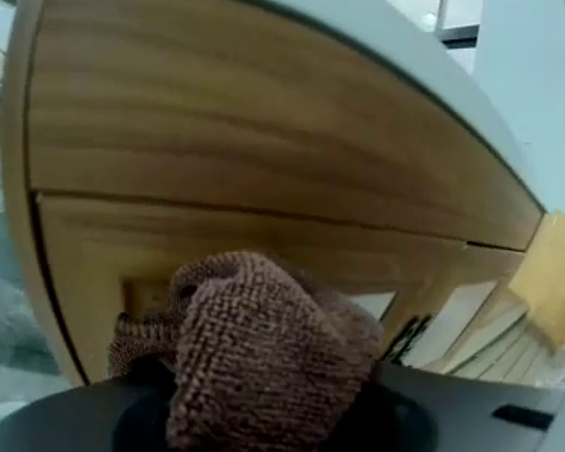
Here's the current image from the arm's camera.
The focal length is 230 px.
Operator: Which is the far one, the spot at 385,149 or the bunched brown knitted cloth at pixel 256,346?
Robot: The spot at 385,149, by depth.
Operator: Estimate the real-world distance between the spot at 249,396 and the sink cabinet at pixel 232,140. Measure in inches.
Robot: I'd say 3.2 in.
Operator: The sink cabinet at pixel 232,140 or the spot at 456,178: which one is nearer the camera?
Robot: The sink cabinet at pixel 232,140 is nearer.
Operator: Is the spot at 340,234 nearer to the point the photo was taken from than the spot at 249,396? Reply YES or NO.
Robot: NO
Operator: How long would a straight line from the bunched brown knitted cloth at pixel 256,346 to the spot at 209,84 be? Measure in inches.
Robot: Around 3.2 in, point to point.
